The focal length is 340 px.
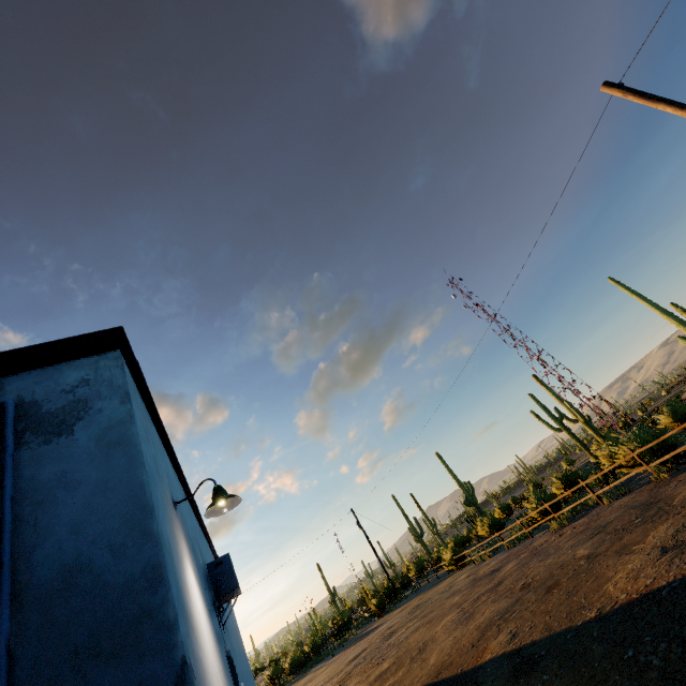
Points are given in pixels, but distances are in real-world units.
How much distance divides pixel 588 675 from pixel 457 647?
188 inches

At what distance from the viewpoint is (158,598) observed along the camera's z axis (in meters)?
2.35

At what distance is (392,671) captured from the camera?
9.12 metres

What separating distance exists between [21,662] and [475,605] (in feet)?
35.7

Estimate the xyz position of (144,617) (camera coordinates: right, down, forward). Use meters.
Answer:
(-1.32, 1.82, 2.27)

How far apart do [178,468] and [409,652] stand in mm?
8976

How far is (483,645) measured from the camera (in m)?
6.33

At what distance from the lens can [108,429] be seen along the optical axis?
3.09 metres

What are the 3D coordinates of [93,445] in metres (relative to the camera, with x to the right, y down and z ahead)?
(-2.16, 0.89, 2.97)

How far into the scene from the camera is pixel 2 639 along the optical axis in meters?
2.01

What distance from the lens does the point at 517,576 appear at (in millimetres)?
9742

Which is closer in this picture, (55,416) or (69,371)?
(55,416)

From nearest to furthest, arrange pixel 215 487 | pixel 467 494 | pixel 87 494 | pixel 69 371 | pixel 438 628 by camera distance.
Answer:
pixel 87 494 < pixel 69 371 < pixel 215 487 < pixel 438 628 < pixel 467 494

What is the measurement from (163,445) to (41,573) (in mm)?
3025

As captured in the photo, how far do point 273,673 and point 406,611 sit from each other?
1999cm

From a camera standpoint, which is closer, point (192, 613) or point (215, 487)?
point (192, 613)

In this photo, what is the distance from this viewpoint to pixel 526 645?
5.09 metres

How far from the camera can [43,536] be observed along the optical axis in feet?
8.13

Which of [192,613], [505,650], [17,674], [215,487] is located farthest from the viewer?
[505,650]

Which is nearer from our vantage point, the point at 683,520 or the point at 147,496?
the point at 147,496

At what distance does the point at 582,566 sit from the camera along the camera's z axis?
6.77m

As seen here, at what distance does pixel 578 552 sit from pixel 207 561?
8.21 metres

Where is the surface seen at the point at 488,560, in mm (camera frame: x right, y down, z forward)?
(8197, 12251, 19359)
